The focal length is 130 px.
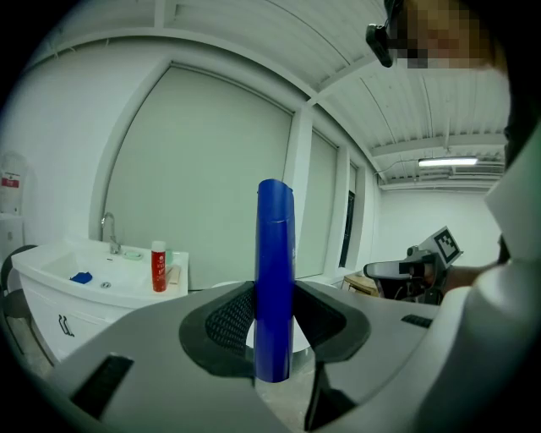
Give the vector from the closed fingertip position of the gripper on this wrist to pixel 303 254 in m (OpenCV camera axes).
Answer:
(0.397, 0.435, 1.483)

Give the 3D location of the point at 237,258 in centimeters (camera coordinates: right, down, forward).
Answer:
(-31.7, 38.4, 114.2)

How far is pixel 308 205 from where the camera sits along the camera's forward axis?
62.62 inches

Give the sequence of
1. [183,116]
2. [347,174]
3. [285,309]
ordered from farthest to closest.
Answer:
1. [347,174]
2. [183,116]
3. [285,309]

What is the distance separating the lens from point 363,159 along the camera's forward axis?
7.039 ft

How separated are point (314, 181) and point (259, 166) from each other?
82.2 centimetres

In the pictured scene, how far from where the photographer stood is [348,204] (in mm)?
2326

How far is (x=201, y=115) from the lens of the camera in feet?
2.877

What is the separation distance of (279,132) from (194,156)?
97.3cm

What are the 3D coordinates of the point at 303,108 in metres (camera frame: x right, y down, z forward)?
(0.392, -1.368, 1.290)

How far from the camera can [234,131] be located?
1.055m

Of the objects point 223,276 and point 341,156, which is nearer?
point 223,276

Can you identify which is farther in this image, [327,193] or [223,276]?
[327,193]

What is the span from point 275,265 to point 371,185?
3.409 m

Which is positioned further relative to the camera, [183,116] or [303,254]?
[303,254]

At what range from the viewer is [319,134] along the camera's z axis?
166.8 centimetres

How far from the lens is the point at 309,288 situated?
3.11 inches

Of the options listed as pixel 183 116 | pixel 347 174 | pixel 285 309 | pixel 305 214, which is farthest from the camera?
pixel 347 174

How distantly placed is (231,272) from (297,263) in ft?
2.714

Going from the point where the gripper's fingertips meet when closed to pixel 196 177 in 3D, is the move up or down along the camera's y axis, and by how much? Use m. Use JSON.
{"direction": "up", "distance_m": 0.380}

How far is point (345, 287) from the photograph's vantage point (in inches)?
57.55

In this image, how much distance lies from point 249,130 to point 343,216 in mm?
1690

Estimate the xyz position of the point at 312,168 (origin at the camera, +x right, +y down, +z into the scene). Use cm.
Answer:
(54.6, -65.8, 161.2)

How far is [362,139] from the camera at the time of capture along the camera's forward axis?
5.969 ft

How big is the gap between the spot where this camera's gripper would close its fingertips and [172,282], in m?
0.653

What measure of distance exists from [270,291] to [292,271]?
21 mm

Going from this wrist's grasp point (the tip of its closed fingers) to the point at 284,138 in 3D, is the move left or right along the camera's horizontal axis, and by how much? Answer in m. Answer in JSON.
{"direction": "right", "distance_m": 0.142}
